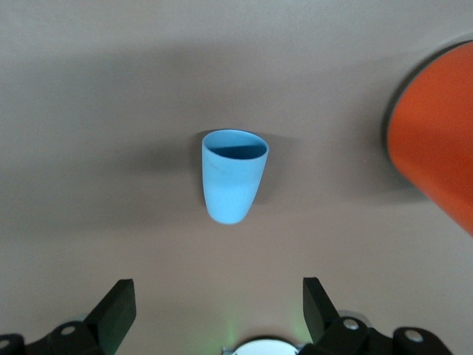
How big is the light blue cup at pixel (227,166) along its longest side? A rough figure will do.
It comes to about 12 cm.
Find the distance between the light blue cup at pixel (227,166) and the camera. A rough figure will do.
I'd say 31 cm.
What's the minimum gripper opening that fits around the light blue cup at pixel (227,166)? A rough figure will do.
I'd estimate 7 cm.
